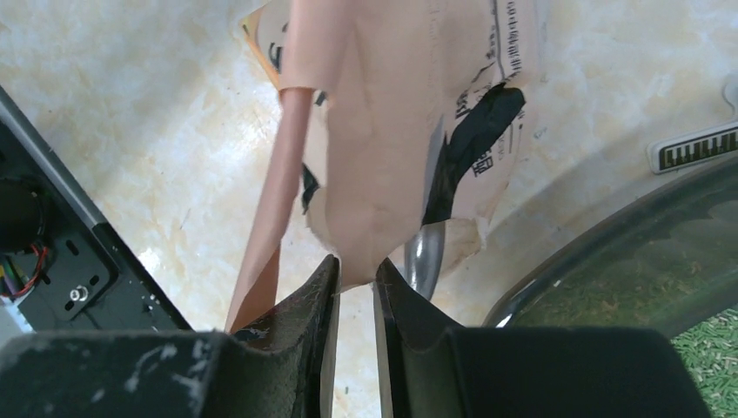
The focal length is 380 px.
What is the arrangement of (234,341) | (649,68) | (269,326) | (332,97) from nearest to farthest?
(234,341) < (269,326) < (332,97) < (649,68)

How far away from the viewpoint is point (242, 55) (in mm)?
299

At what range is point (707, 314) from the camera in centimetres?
14.7

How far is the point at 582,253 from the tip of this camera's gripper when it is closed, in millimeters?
130

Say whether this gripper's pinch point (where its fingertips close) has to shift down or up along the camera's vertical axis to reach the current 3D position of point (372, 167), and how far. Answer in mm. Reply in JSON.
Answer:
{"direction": "up", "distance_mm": 35}

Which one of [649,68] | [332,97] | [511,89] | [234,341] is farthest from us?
[649,68]

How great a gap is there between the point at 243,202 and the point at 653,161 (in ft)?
0.98

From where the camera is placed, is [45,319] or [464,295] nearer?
[464,295]

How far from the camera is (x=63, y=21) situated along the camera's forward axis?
0.33 m

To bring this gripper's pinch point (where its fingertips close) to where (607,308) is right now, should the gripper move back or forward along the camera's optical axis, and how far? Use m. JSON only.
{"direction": "forward", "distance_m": 0.020}

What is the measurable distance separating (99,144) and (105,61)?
0.236ft

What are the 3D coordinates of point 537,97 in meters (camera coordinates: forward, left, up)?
(0.262, -0.118, 0.080)

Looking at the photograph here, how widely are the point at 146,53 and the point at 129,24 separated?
0.098ft

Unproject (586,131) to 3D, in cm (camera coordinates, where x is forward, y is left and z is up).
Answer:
(25.8, -15.0, 5.5)

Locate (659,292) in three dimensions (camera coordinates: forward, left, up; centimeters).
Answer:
(15.7, -12.3, -3.4)

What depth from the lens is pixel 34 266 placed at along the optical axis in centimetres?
32.9

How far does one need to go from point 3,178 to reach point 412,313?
1.363 feet

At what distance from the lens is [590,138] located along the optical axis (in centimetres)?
25.7

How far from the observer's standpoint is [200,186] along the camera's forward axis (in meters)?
0.31

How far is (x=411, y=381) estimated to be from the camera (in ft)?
0.21

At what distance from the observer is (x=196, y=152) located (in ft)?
1.02

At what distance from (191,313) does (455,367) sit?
0.33 metres

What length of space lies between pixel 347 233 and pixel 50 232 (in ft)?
1.11

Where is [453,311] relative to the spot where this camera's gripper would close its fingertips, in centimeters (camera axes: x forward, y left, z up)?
(13.1, -6.7, -5.4)

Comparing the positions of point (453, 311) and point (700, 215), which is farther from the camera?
point (453, 311)

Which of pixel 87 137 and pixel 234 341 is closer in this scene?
pixel 234 341

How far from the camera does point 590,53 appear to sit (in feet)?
0.83
